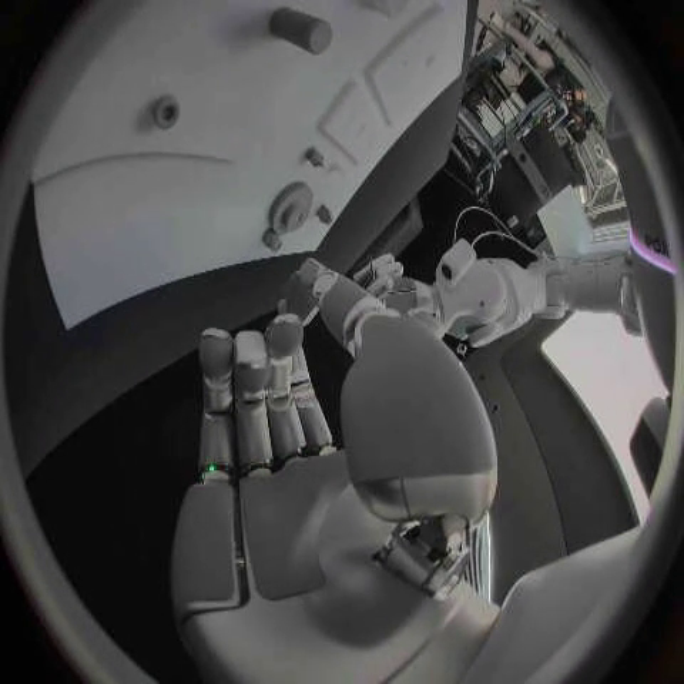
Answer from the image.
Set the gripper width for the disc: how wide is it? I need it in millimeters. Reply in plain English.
It measures about 58 mm.

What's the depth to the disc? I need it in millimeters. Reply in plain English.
The camera is 200 mm from the disc.

